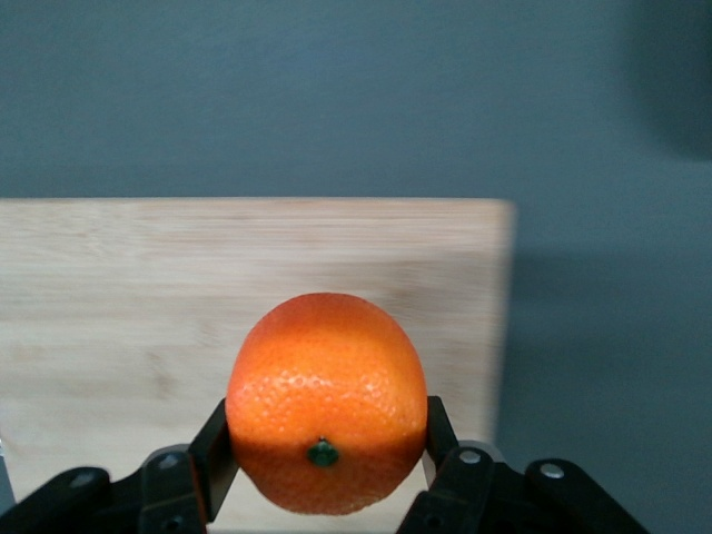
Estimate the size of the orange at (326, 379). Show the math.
Physical size: about 6.9 cm
Endpoints: (326, 293), (326, 513)
Size in the image = 513 - 293 = 220 px
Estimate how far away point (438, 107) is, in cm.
24.1
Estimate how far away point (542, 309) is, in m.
0.27
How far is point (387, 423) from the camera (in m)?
0.12
